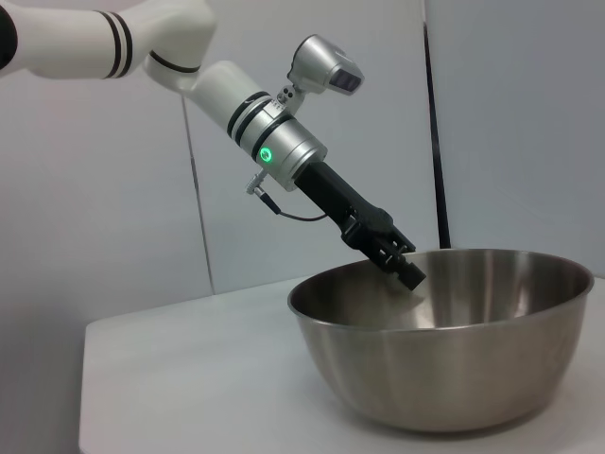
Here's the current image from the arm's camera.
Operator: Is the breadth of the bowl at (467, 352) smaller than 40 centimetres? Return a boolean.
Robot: True
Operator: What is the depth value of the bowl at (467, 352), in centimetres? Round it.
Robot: It's about 37 centimetres away.
